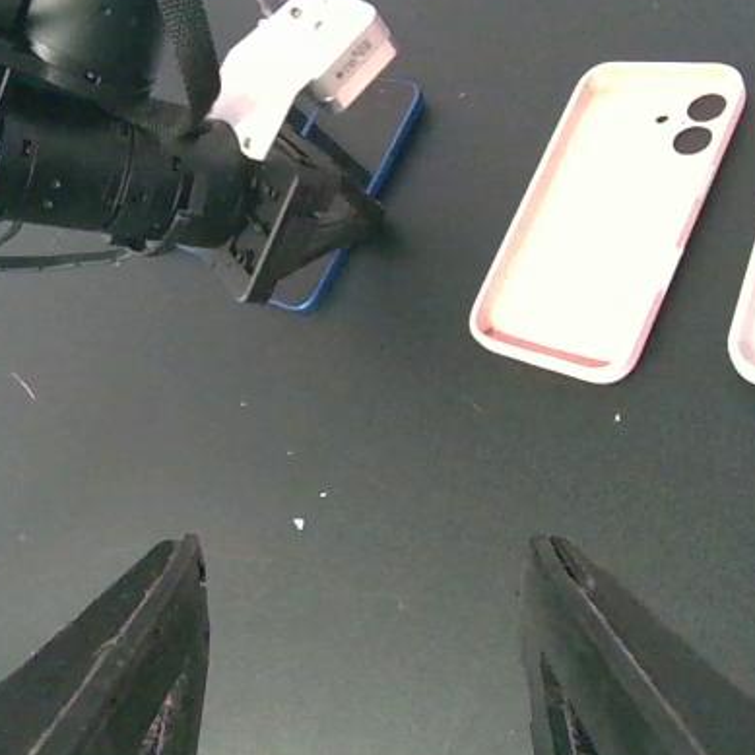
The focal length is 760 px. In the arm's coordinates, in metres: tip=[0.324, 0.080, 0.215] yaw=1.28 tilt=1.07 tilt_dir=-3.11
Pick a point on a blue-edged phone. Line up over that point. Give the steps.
Blue-edged phone: at (373, 131)
Where the gripper would land: (679, 687)
Error right in the image ≈ -0.108 m
Error up in the image ≈ 0.299 m
Image right, in the arm's axes = (cos(yaw), sin(yaw)) = (cos(1.28), sin(1.28)) = (0.287, 0.958)
Image up, in the arm's axes = (-sin(yaw), cos(yaw)) = (-0.958, 0.287)
Move = error right × image right + error up × image up = -0.108 × (0.287, 0.958) + 0.299 × (-0.958, 0.287) = (-0.317, -0.018) m
Target = tip + move = (0.324, 0.080) + (-0.317, -0.018) = (0.007, 0.062) m
Distance to move = √((-0.317)² + (-0.018)²) = 0.318 m
Lined up to begin with (within 0.02 m)? 0.318 ≥ 0.02, so no
